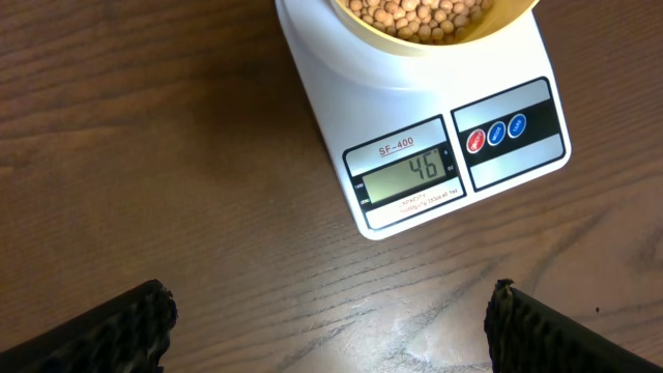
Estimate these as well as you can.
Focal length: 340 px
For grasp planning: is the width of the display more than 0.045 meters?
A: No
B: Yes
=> A: No
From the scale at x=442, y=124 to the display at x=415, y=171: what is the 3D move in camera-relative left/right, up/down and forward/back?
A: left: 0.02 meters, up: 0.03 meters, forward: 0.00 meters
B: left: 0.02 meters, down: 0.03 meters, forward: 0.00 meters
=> B: left: 0.02 meters, down: 0.03 meters, forward: 0.00 meters
